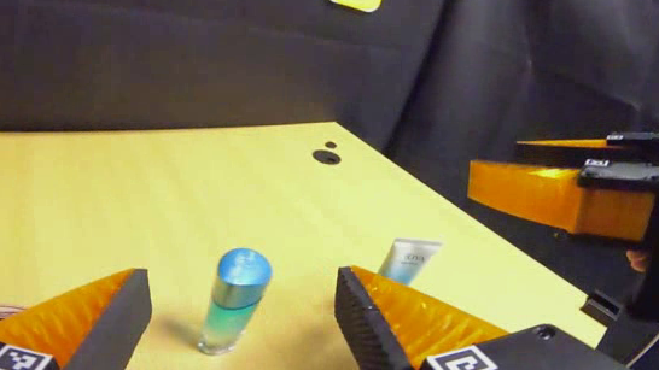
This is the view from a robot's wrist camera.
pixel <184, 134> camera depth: 613 mm
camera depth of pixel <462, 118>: 944 mm
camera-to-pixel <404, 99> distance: 965 mm
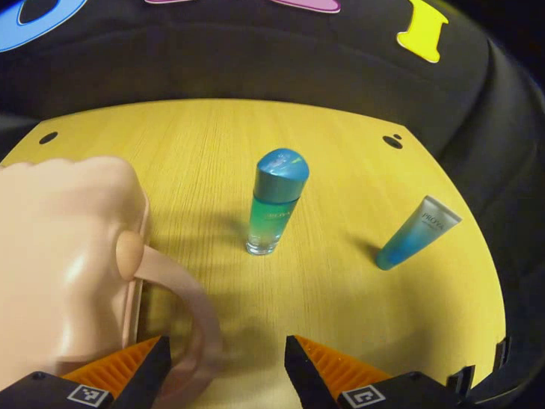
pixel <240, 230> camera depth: 289 mm
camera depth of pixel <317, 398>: 72 mm
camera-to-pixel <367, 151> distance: 475 mm
